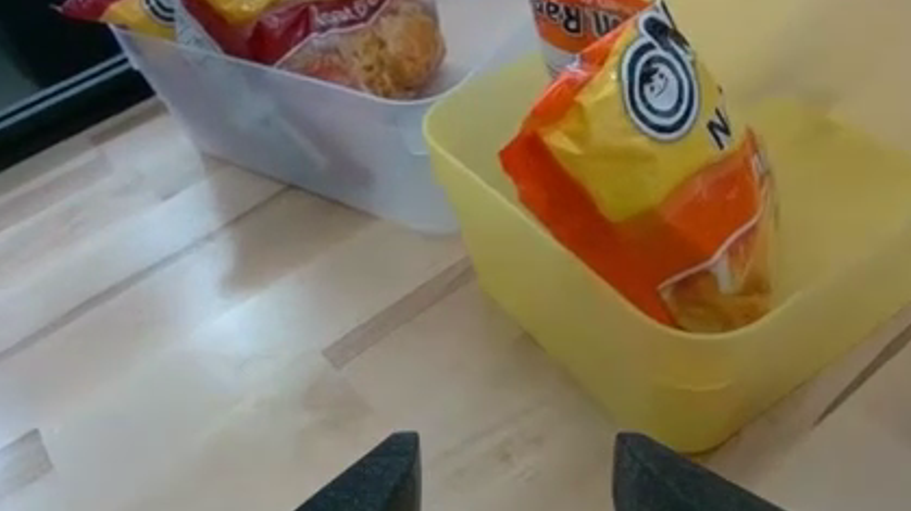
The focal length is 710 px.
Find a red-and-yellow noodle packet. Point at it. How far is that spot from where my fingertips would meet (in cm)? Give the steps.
Where the fingertips would meet: pixel (519, 462), depth ≈ 11.0 cm
Red-and-yellow noodle packet: pixel (633, 166), depth ≈ 16.5 cm
Forward = object depth - fingertip depth = 16.5 - 11.0 = 5.5 cm
Right of the fingertips ≈ 3.2 cm
Down from the fingertips ≈ -6.0 cm
Straight-line distance = sqrt(forward^2 + right^2 + down^2) = sqrt(5.5^2 + 3.2^2 + (-6.0)^2) = 8.7 cm
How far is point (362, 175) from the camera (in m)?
0.28
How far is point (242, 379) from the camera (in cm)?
25.2
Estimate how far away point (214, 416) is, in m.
0.24
